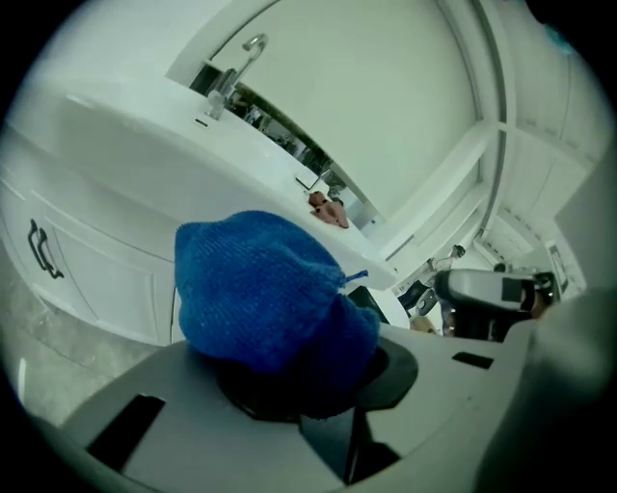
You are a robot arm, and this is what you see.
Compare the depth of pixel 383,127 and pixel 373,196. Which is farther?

pixel 373,196

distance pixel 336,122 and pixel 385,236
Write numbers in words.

thirty-eight inches

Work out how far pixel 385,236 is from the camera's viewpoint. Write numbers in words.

forty-eight inches

